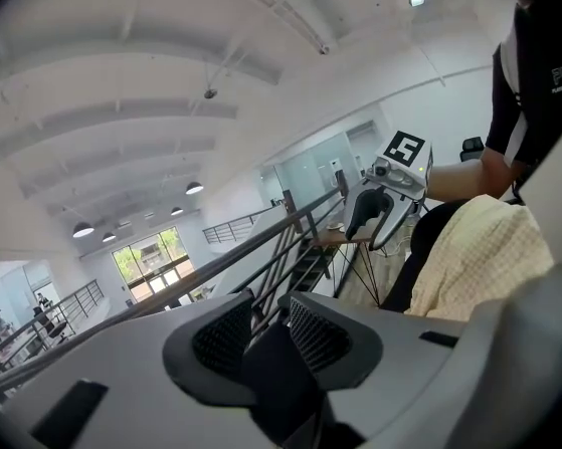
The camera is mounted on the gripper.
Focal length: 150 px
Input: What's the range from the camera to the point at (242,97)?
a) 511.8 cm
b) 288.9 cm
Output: b
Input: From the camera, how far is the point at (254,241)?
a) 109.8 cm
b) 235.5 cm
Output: a
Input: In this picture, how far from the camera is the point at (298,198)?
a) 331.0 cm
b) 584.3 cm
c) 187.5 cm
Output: b
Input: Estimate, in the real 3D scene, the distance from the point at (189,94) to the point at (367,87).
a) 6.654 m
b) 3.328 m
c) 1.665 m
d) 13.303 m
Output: b
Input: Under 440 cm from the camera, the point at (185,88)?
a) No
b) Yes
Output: b
